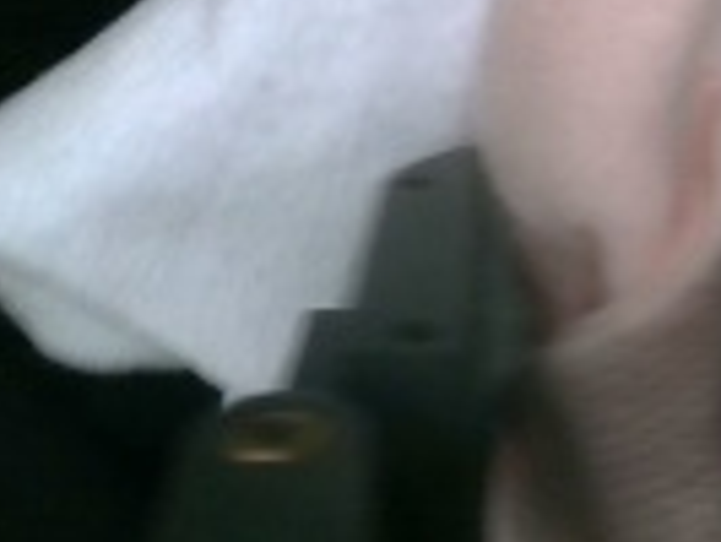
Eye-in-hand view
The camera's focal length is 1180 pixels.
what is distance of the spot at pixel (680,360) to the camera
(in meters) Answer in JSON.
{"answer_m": 0.084}
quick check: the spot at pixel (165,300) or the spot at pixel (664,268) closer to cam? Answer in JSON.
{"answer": "spot at pixel (664,268)"}
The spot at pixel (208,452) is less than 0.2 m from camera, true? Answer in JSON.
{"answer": true}
